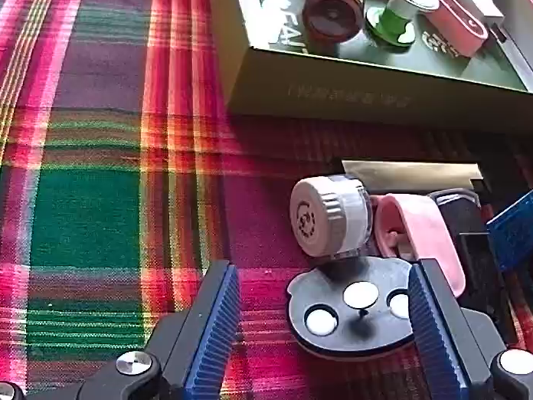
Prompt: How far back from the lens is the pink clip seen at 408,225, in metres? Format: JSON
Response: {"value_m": 0.164}

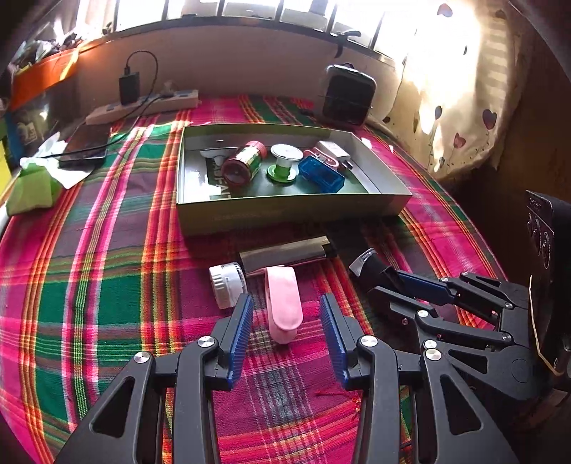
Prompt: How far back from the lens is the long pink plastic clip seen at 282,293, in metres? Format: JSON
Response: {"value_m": 0.129}

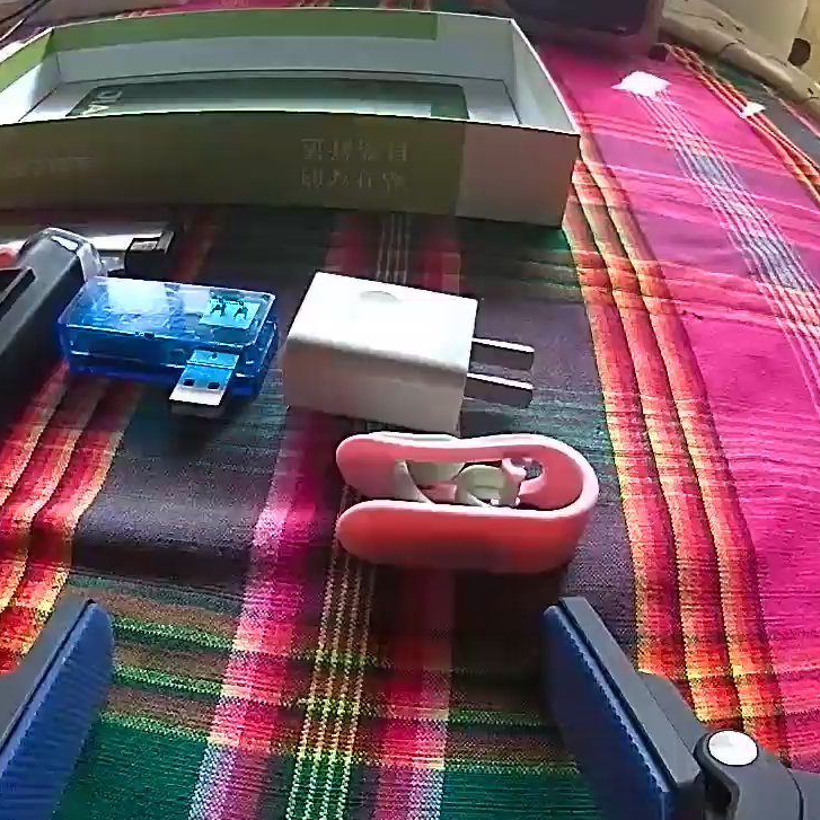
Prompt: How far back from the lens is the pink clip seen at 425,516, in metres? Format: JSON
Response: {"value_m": 0.122}

